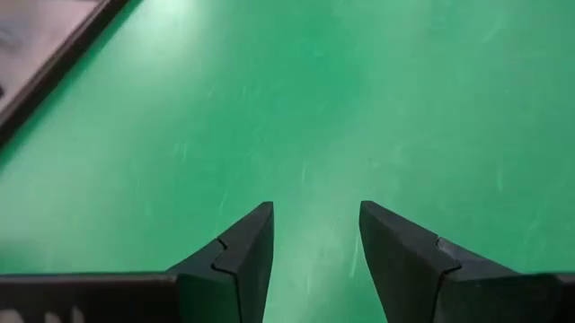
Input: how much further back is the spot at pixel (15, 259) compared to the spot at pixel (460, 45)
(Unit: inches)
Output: about 1.4 inches
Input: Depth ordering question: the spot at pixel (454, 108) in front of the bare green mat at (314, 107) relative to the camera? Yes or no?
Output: yes
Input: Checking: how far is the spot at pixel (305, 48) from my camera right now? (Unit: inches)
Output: about 11.2 inches
